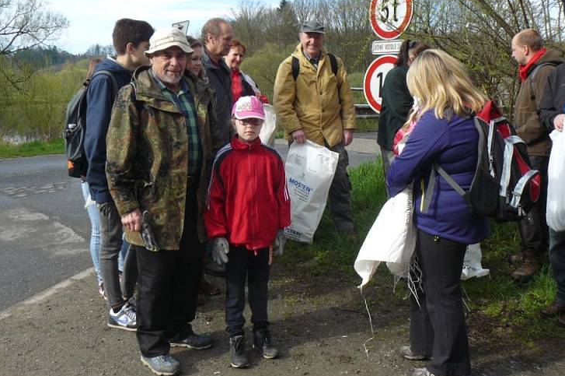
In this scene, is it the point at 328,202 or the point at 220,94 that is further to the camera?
the point at 328,202

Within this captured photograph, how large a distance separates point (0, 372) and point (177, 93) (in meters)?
2.03

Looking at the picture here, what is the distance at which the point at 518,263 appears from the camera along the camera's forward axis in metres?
5.18

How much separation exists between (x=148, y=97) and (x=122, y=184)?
53 centimetres

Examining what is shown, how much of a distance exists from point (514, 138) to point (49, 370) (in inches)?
121

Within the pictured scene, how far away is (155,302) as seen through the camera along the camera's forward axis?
143 inches

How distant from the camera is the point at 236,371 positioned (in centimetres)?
366

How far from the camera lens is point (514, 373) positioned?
353 centimetres

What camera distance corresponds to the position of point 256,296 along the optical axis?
12.7 feet

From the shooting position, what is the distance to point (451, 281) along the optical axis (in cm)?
329

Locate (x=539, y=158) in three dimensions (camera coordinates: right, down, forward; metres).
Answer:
(2.02, -0.23, 4.65)

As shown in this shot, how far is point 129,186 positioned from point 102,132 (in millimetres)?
495

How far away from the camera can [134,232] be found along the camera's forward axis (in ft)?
11.5

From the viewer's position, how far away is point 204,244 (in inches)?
158

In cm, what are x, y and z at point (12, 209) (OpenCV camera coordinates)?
(-388, 31, 854)

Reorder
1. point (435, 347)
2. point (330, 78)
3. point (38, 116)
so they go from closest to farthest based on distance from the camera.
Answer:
point (435, 347)
point (330, 78)
point (38, 116)

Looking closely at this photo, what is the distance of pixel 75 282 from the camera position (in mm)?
5265

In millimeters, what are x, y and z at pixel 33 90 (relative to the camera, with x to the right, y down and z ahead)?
(-8625, -3370, 20608)

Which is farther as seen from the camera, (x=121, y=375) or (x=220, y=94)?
(x=220, y=94)

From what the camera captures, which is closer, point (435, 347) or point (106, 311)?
point (435, 347)

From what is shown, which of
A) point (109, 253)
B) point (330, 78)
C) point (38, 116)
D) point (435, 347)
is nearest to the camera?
point (435, 347)

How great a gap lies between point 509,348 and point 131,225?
8.22 ft

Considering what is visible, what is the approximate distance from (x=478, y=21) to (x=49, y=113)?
17637 millimetres
